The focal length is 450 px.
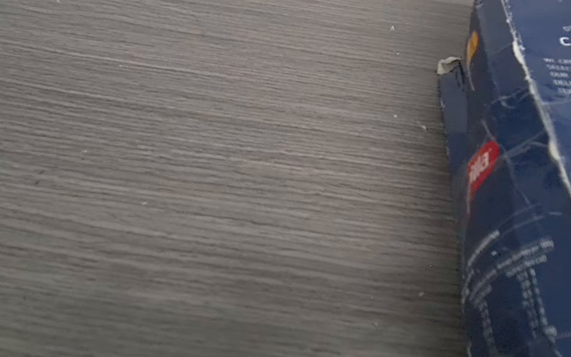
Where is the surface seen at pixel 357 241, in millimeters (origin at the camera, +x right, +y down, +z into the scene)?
(30, 24, 191)

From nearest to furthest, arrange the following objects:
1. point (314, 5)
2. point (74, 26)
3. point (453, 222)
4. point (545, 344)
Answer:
1. point (545, 344)
2. point (453, 222)
3. point (74, 26)
4. point (314, 5)

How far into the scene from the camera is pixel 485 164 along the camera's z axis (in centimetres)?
16.7

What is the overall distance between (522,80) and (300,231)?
3.88 inches

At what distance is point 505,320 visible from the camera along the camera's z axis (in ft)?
0.45

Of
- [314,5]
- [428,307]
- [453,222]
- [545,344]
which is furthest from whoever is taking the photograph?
[314,5]

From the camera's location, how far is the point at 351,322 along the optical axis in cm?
17.3

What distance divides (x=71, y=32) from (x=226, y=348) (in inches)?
6.90

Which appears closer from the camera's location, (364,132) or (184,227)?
(184,227)

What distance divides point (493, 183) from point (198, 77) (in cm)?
14.4

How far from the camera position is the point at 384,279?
0.605 ft

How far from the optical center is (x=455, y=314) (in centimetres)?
18.1

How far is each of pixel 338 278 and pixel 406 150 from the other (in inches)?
2.90

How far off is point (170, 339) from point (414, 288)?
3.75 inches

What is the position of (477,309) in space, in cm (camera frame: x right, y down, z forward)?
(6.2, 3.9, 15.3)

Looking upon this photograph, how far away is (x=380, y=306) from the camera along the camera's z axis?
0.18 meters

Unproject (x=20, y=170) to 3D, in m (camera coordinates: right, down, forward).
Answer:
(-0.113, -0.004, 0.183)

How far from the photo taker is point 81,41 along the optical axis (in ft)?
0.74

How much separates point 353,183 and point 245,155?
5.1 cm

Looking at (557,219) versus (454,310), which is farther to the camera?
(454,310)

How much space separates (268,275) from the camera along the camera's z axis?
17.7 cm

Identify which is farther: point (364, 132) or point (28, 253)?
point (364, 132)

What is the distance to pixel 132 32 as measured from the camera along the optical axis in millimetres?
237
